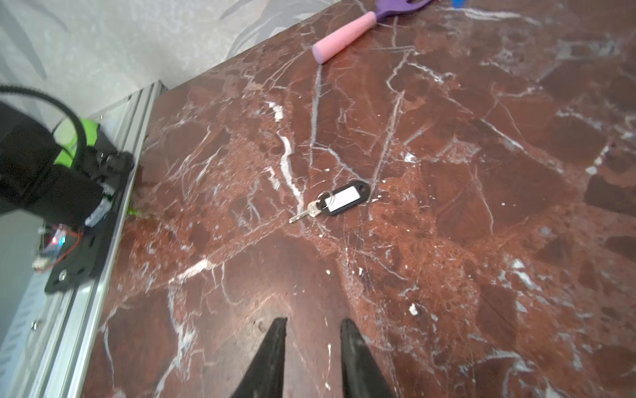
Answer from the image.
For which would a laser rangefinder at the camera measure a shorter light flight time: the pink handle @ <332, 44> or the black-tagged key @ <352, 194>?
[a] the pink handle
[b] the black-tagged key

[b]

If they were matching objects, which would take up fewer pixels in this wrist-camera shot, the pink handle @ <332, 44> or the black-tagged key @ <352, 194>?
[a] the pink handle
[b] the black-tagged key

[a]

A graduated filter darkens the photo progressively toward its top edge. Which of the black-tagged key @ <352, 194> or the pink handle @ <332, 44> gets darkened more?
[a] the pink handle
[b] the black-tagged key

[a]

